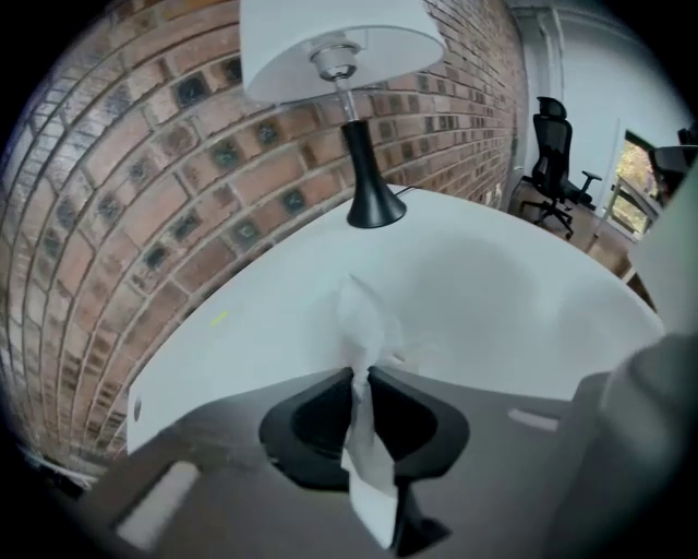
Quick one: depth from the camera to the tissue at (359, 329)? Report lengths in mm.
139 millimetres.
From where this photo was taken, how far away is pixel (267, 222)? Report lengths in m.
0.259 metres.
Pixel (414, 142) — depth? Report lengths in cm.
33.9 centimetres.
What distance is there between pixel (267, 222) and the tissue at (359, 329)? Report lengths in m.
0.245 metres.
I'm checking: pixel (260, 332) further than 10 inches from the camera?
No.
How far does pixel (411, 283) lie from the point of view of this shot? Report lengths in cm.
15.1 centimetres.
